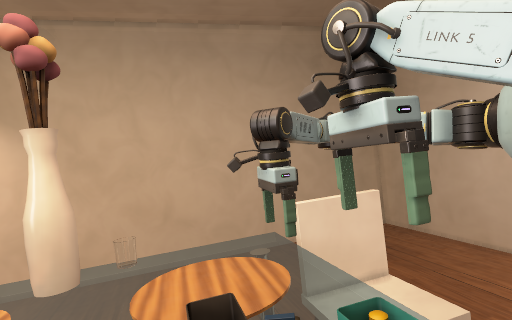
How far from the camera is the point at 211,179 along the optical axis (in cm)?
350.8

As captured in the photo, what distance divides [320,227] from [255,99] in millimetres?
2598

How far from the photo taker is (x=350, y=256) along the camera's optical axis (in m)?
1.383

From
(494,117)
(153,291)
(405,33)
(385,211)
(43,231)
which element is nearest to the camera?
(405,33)

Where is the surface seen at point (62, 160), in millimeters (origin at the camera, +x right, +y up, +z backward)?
(-1994, -5, -3069)

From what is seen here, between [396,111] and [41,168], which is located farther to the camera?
[41,168]

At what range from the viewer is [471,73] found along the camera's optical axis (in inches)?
10.25

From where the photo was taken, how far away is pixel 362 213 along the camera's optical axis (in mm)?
1410

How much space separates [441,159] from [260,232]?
7.225 ft

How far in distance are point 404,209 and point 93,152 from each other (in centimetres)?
377.0

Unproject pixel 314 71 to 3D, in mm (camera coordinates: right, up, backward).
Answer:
(776, 1174, -3950)

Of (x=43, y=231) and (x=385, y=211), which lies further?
(x=385, y=211)

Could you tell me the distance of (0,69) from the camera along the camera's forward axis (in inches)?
115.69

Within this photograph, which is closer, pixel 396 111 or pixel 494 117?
pixel 396 111

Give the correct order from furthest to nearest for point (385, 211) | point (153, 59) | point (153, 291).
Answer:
point (385, 211) > point (153, 59) > point (153, 291)

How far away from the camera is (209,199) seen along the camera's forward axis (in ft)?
11.463

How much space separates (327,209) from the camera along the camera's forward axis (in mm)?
1356

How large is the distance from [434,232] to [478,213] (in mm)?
616

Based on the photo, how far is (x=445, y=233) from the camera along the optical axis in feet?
10.837

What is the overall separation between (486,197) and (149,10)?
3835 mm

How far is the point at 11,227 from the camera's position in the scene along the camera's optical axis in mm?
2924

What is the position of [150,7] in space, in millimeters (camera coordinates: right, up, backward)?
(-1084, 1567, -3061)

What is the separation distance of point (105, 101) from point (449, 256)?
12.378ft
